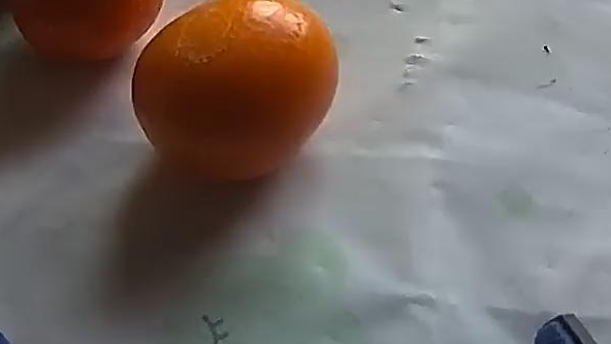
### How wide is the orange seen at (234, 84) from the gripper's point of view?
I'd put it at 0.034 metres.

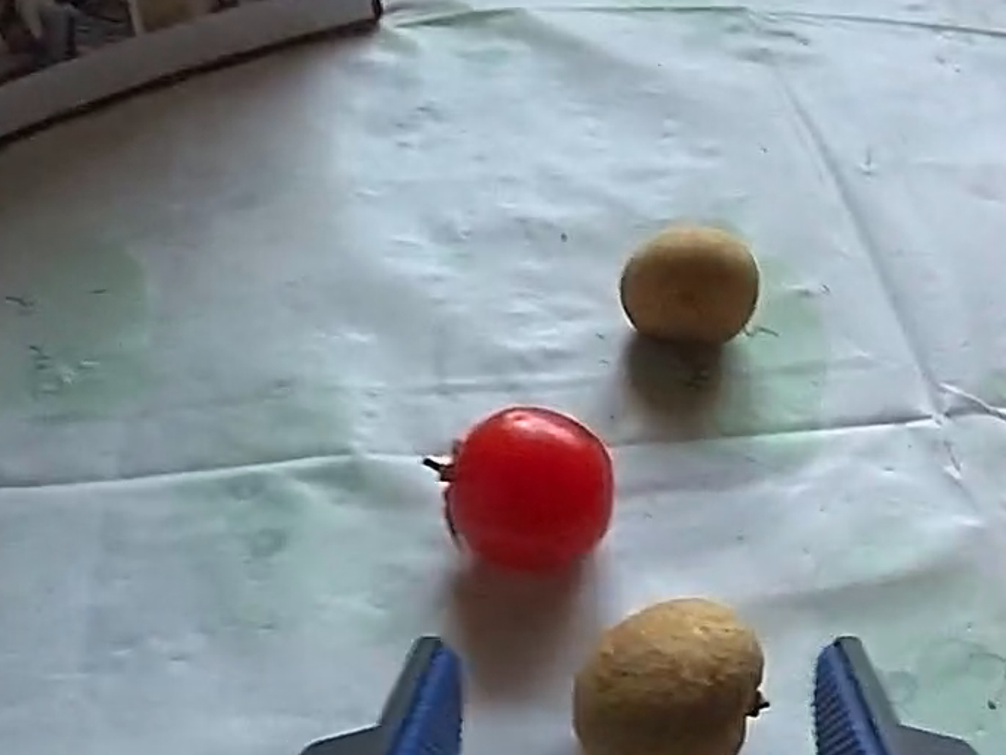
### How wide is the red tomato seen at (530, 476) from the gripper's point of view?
I'd put it at 0.027 metres.

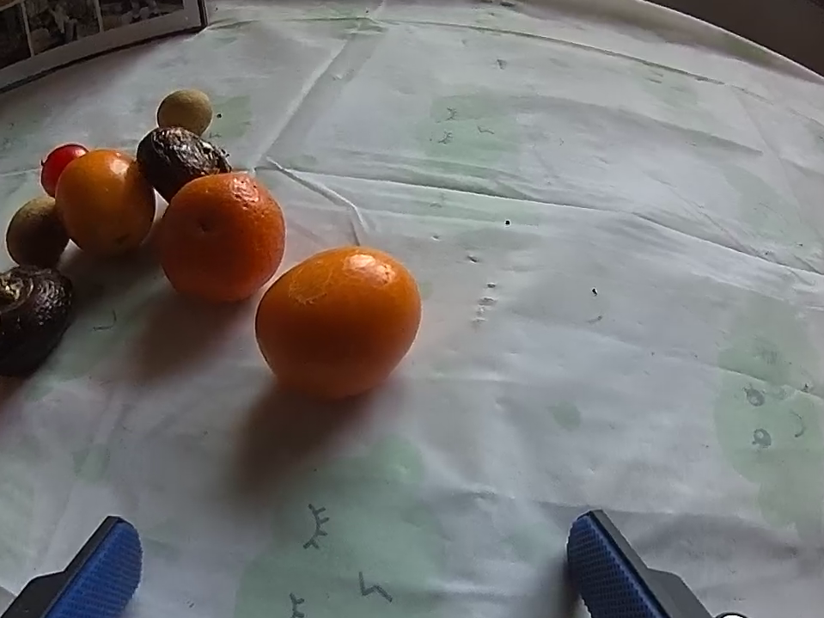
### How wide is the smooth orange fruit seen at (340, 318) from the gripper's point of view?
I'd put it at 0.041 metres.

